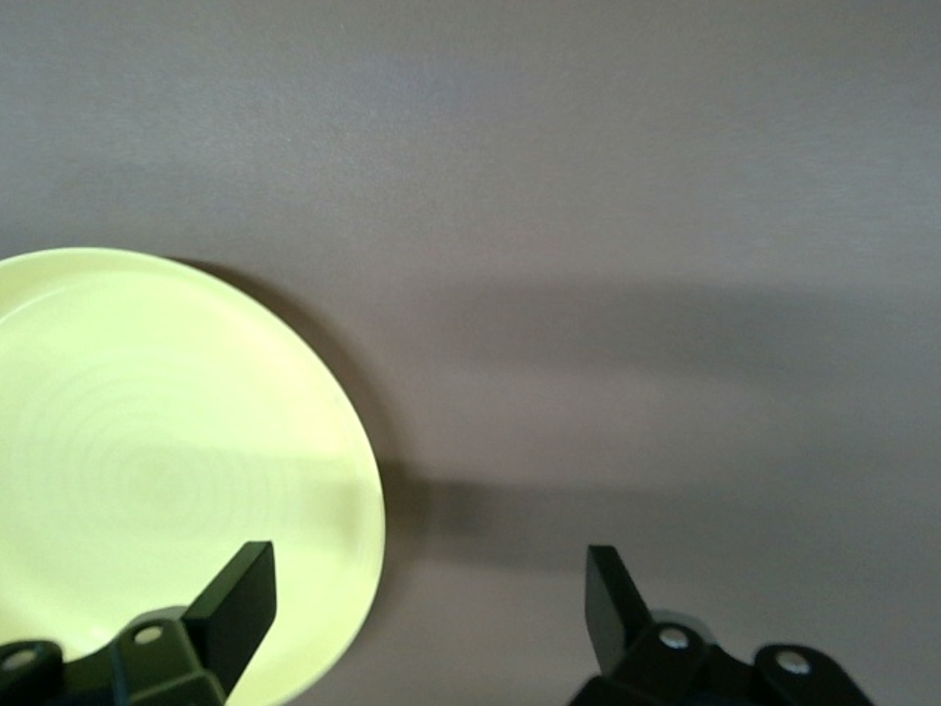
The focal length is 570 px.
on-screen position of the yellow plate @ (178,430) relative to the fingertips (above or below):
Above
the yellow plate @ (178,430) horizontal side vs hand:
Left
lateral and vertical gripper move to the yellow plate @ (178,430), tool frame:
Left by 3.9 in, up by 1.0 in
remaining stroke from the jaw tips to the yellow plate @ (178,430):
2.0 in
